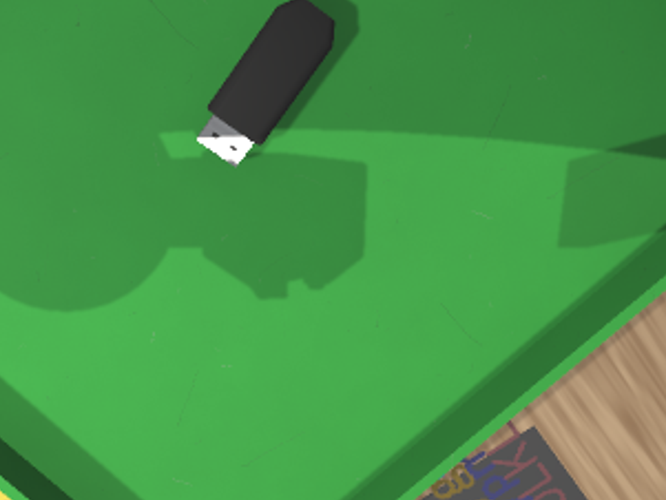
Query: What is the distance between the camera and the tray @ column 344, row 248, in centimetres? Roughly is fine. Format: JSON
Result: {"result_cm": 26}
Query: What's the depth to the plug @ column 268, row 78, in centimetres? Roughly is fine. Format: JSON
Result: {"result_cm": 23}
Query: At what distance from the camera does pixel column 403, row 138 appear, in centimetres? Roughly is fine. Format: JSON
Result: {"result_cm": 25}
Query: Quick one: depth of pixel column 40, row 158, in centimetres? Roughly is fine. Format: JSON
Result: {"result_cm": 24}
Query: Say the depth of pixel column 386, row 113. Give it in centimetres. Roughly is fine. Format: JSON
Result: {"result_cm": 25}
